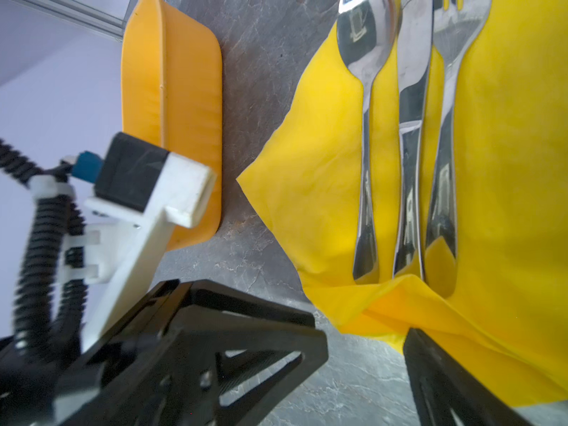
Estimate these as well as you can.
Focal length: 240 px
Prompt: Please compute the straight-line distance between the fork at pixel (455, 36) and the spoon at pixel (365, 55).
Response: 4.3 centimeters

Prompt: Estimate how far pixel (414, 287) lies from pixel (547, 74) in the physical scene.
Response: 9.6 centimeters

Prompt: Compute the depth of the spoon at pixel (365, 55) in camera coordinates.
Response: 13.1 centimeters

